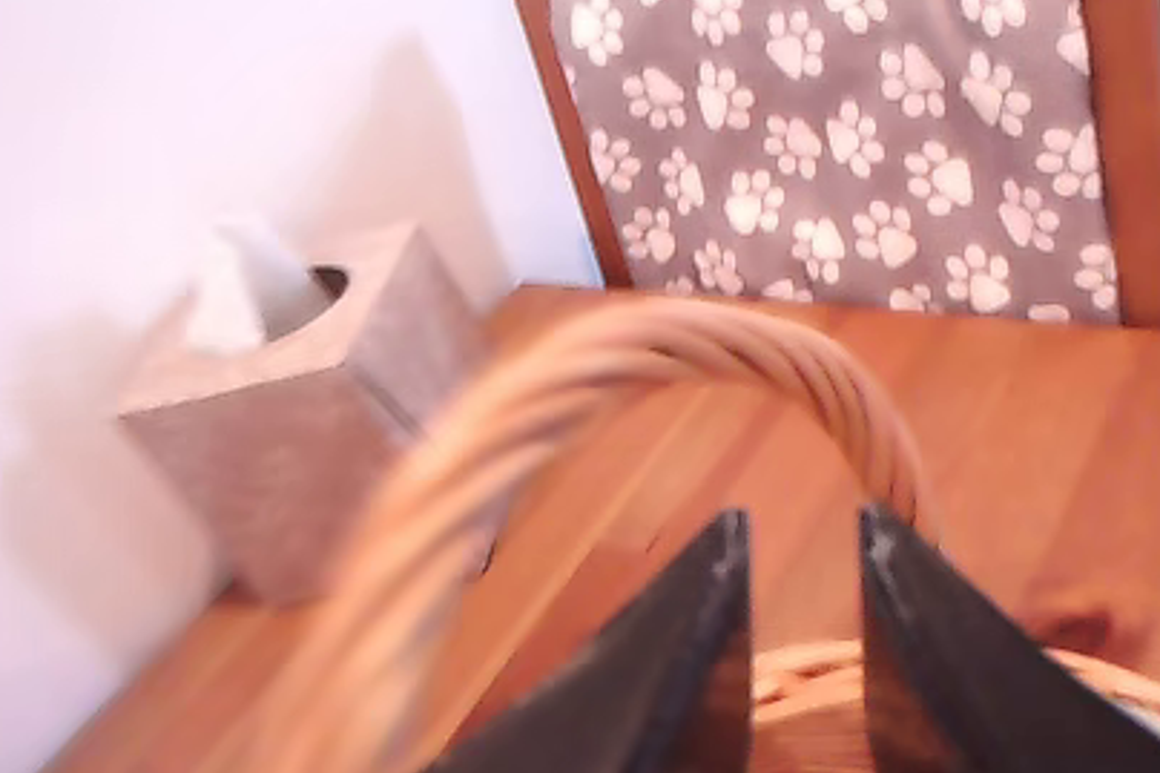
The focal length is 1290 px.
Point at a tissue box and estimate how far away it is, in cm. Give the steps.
Location: (311, 395)
Endpoints: (188, 501), (466, 298)
Span in the image = √((466 - 188)² + (501 - 298)²) = 344 px
Actual span ≈ 13.9 cm
Depth = focal length × actual span / span in the image = 1290 × 13.9 / 344 = 52.1 cm
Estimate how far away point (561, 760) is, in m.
0.08
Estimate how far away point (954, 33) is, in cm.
51.3
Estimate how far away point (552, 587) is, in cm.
52.8
